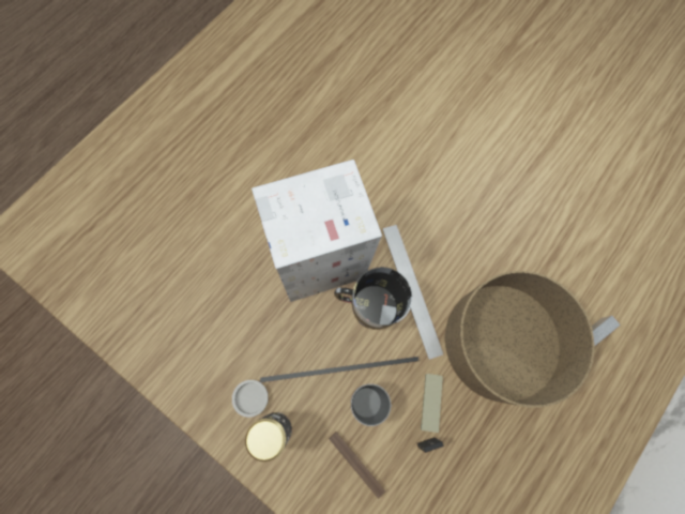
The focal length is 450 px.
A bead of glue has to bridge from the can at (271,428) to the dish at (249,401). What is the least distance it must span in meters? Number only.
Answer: 0.008
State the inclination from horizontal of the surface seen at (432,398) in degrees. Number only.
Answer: 0
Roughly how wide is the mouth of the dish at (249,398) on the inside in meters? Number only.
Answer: 0.047
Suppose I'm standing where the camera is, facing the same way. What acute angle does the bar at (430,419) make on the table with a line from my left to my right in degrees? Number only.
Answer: 82
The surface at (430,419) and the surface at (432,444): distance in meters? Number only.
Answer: 0.057
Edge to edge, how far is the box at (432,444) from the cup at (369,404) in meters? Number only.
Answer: 0.070
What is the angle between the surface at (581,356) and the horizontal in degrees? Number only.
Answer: 89
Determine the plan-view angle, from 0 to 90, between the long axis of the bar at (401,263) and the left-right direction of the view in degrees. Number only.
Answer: 72
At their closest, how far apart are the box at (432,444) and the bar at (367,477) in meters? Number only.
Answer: 0.080
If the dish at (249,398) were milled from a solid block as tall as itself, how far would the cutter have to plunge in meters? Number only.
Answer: 0.014
